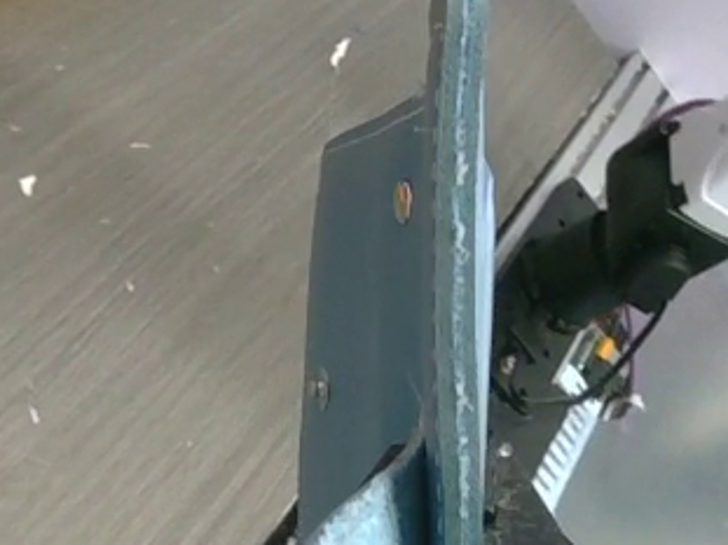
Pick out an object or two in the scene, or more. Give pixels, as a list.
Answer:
- card holder [394,293]

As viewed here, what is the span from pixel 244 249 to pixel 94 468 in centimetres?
14.4

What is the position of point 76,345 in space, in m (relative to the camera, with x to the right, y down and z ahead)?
(-0.124, 0.032, 0.453)

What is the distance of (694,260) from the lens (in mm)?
563

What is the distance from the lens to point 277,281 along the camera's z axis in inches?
21.15

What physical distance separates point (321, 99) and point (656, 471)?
13.30 inches

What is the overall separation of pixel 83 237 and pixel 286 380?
119 mm

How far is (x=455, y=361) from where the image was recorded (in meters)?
0.111

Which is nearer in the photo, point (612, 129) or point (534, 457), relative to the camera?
point (534, 457)

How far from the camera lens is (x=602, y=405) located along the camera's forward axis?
667mm

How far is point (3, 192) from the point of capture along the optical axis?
0.460 metres

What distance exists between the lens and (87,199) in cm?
48.4

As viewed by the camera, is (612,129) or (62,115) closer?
(62,115)

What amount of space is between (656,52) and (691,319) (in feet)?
0.787

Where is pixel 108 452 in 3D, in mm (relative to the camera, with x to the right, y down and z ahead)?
(-109, 78, 443)

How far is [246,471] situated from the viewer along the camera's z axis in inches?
18.97

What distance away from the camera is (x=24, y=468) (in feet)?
1.373

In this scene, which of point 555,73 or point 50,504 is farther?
point 555,73
